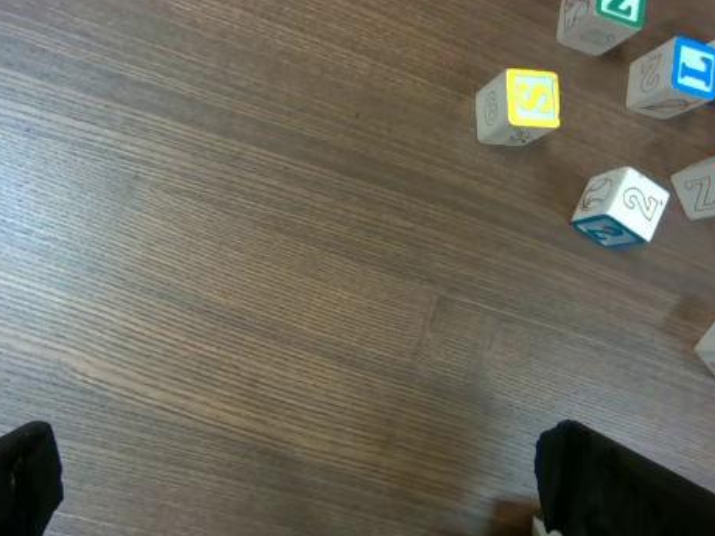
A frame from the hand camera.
1. Is the gripper more to the left than the blue-faced cube at <622, 204> is?
yep
2. Robot self-check: advance 0.4 meters in gripper direction; still short of the blue-faced cube at <622, 204>?
nope
3. How far apart sideways are the gripper tips and the yellow-faced cube at <518, 95>, and in what direction?
right: 0.105 meters
4. Would the gripper still be short of the yellow-faced cube at <518, 95> after advancing 0.1 meters in the direction it points?
yep
